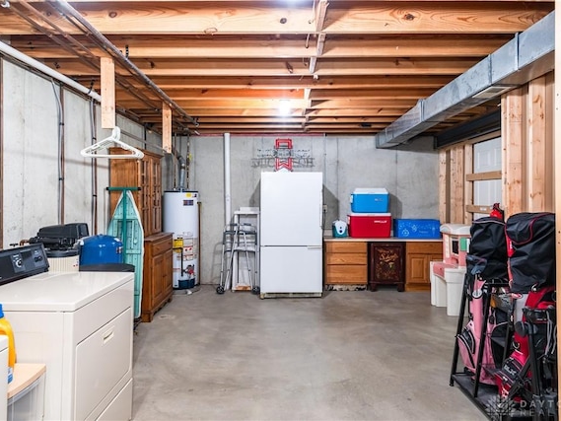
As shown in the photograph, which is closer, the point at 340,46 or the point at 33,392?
the point at 33,392

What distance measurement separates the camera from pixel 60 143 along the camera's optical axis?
329 centimetres

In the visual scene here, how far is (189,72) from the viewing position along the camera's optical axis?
3.15m

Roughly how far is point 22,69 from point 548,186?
4104mm

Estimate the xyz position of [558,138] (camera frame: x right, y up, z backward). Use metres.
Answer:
(1.29, 0.33, -1.71)

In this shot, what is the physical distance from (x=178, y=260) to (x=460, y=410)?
4.05 metres

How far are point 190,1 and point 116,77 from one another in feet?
4.28

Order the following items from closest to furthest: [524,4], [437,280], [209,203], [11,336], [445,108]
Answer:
1. [11,336]
2. [524,4]
3. [445,108]
4. [437,280]
5. [209,203]

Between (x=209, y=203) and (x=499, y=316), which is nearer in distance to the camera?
(x=499, y=316)

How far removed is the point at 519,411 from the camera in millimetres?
2221

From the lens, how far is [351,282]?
5.69 m

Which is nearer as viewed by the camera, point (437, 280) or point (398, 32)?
point (398, 32)

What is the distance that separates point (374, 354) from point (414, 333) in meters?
0.77

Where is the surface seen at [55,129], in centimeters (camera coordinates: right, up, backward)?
(-196, 71, -322)

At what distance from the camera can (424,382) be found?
284 centimetres

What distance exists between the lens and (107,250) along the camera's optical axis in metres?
3.31

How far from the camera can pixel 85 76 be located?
11.3ft

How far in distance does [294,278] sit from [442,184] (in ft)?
9.87

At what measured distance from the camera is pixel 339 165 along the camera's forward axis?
6275 mm

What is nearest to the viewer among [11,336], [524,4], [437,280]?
[11,336]

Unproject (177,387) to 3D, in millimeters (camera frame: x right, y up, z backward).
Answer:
(-761, -1318, -2743)

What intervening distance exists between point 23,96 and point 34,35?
45 cm

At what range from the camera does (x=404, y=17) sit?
7.79ft
